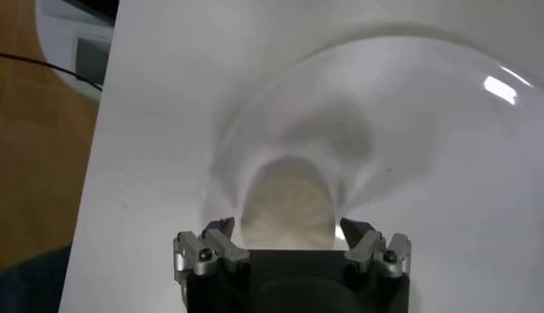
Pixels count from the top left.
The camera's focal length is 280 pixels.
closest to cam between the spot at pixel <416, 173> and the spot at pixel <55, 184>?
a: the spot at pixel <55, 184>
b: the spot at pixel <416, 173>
b
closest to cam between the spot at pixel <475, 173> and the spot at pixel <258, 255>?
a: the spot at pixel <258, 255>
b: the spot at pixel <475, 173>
a
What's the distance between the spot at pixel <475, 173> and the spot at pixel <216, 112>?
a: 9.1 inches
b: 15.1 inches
a
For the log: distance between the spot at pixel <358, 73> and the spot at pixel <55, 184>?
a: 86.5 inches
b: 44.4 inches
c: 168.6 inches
b
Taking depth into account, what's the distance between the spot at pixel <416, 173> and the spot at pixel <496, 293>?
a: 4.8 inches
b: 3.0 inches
a
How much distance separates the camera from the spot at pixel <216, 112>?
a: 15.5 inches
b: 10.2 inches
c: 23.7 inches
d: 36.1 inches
b
